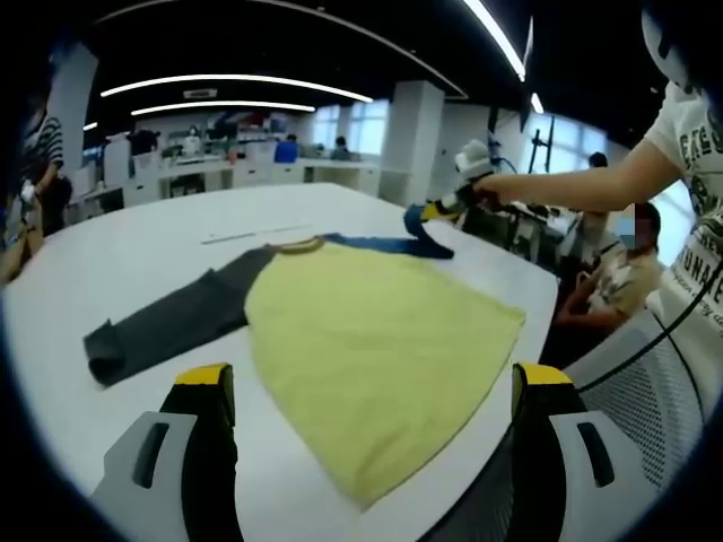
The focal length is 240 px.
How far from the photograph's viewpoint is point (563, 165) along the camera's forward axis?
2.92 meters

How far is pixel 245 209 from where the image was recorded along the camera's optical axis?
658mm

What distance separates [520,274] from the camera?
1.687 ft

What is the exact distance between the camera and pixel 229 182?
204.7 cm

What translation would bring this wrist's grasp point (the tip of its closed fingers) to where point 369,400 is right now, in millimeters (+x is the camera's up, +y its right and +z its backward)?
(-73, 1, -73)

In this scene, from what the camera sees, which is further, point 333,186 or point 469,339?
point 333,186

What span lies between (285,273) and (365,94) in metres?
5.80

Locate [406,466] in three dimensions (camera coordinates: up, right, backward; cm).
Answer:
(-15.8, 2.7, -13.8)

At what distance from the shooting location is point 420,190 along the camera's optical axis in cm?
438.0

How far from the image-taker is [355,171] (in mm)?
2982

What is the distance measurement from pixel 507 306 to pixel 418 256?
21.5cm

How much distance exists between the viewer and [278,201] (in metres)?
0.78

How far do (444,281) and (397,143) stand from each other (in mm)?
4360

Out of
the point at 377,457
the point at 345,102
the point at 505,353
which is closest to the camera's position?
the point at 377,457

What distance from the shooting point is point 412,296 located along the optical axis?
36.6 centimetres

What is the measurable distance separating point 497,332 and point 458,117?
204.35 inches

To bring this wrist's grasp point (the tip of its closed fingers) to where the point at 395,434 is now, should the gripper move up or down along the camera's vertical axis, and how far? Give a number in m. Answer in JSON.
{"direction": "down", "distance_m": 0.091}

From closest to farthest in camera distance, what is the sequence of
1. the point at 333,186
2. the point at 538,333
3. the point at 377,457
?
the point at 377,457 < the point at 538,333 < the point at 333,186

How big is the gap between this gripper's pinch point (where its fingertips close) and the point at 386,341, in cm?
15.3

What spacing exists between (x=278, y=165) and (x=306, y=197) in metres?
1.69

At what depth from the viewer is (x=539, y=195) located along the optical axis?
13.09 inches

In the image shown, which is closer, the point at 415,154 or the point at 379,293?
the point at 379,293

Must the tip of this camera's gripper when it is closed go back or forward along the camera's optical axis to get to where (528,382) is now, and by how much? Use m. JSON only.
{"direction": "back", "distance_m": 0.050}

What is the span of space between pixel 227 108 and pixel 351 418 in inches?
258.04

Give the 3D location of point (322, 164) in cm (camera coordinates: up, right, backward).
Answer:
(126.4, -60.8, -273.5)

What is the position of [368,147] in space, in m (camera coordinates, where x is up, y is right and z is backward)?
(2.634, -0.064, -4.847)

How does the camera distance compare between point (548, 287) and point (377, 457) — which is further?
point (548, 287)
